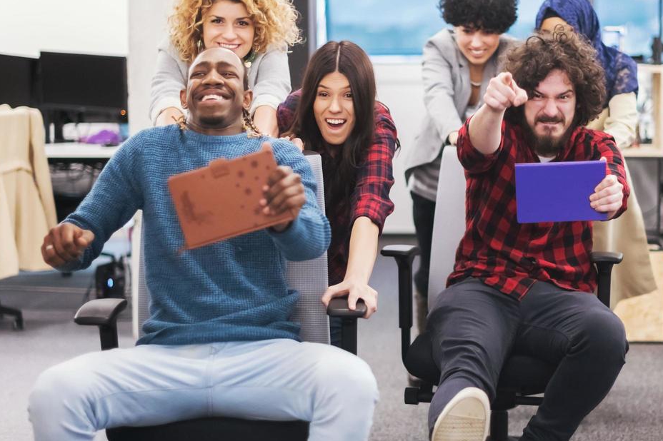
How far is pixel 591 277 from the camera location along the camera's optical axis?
91.6 inches

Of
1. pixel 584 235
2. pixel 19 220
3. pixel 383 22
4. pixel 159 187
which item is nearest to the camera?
pixel 159 187

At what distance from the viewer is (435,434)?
1888 mm

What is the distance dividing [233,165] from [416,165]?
5.12 ft

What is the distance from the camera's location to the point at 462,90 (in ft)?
10.1

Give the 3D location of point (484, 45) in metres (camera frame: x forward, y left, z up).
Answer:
(3.02, -0.48, 0.56)

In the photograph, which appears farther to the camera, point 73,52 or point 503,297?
point 73,52

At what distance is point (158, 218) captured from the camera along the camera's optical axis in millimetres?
1918

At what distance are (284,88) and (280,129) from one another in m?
0.14

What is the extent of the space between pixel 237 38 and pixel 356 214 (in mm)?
586

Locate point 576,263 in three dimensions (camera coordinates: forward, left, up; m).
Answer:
(2.31, -0.60, -0.11)

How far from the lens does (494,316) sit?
7.11 feet

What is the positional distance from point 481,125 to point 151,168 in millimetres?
757

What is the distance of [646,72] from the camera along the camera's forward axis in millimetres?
4029

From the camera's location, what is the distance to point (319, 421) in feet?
5.60

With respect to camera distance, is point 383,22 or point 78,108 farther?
point 383,22

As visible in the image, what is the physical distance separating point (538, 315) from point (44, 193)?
2.93 m

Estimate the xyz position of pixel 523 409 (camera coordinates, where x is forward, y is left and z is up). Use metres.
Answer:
(3.22, -0.65, -0.64)

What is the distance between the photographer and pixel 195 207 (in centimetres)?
169

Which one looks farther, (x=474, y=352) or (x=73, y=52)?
(x=73, y=52)

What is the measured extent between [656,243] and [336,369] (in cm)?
284

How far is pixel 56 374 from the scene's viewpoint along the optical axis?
174 centimetres

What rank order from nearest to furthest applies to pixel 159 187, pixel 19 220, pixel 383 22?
pixel 159 187 → pixel 19 220 → pixel 383 22
